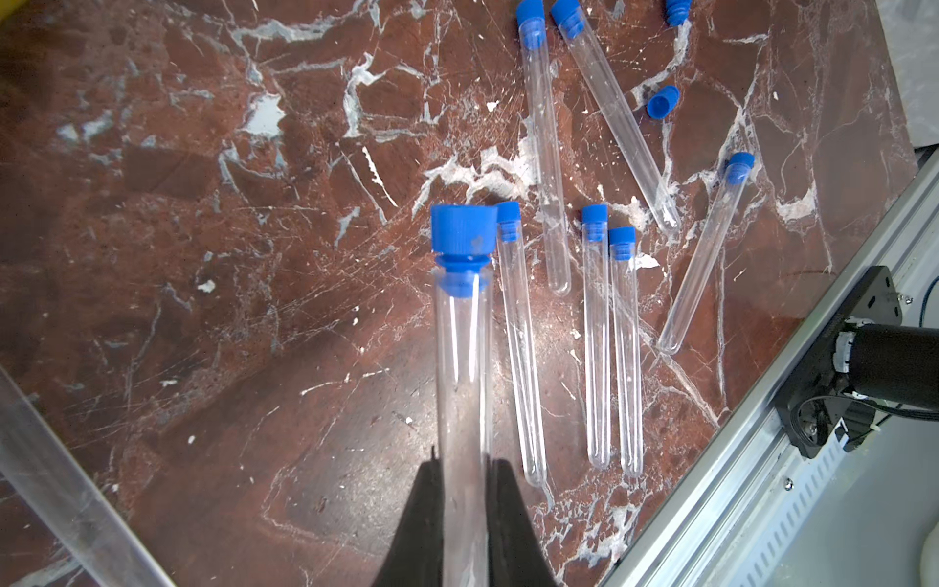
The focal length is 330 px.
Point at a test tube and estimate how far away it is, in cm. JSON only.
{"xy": [722, 211], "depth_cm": 26.0}
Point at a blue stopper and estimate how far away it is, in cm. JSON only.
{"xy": [666, 96], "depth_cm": 22.2}
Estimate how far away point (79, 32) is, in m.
0.131
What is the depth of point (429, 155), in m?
0.181
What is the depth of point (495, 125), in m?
0.194
